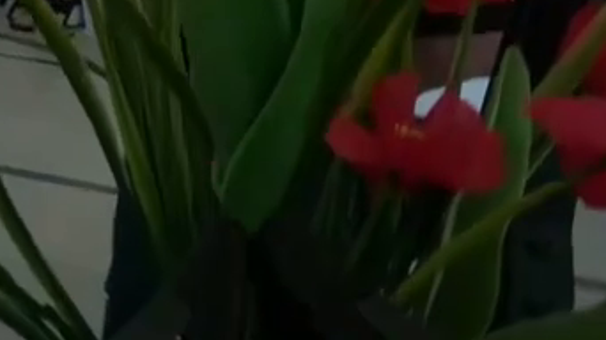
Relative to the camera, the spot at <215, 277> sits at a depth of 7.7 cm.
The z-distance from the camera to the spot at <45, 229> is 188.2 cm.
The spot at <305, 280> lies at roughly 8.0 cm from the camera.
